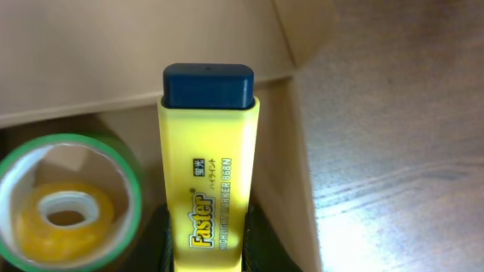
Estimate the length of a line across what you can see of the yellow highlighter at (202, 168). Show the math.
Real size ≈ 2.4 cm
Edge pixels: (164, 168), (251, 168)
Size in the image = 251 − 164 = 87 px
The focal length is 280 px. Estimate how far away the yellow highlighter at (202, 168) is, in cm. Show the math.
Depth = focal length × real size / size in the image = 280 × 2.4 / 87 = 7.7 cm
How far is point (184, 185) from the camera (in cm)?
7.9
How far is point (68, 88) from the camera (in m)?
0.214
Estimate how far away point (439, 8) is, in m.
0.281
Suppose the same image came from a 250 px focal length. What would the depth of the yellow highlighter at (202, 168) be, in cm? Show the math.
Depth = focal length × real size / size in the image = 250 × 2.4 / 87 = 6.9 cm
